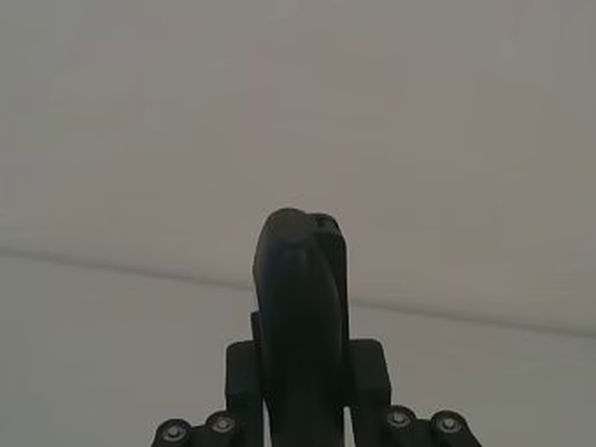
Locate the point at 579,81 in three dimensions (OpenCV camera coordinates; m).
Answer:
(0.170, -0.086, 0.422)

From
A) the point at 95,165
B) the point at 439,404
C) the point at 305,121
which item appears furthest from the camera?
the point at 95,165

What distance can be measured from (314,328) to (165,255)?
40.6cm

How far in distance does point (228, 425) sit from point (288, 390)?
17 mm

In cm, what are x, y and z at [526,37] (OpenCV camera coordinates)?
(13.6, -11.1, 41.6)

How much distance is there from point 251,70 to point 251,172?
0.074m

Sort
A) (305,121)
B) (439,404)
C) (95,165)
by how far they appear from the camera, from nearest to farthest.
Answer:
(439,404) → (305,121) → (95,165)

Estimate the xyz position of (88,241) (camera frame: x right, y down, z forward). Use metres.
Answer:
(-0.169, 0.014, 0.552)

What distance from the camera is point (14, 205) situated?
1.808 ft

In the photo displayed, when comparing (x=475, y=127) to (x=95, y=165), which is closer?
(x=475, y=127)

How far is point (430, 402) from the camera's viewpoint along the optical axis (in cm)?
42.0

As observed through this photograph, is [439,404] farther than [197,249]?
No

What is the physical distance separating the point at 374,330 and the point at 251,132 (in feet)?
0.532

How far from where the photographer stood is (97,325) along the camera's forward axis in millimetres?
477

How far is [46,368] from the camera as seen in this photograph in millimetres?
432

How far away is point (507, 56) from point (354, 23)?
95mm

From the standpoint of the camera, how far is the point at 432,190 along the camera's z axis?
1.557 feet

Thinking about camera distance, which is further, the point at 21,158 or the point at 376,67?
the point at 21,158

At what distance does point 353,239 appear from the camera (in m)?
0.504

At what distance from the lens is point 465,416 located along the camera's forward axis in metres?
0.411

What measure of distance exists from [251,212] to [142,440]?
190mm

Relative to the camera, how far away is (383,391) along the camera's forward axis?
0.154 m

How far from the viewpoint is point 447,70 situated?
435 mm
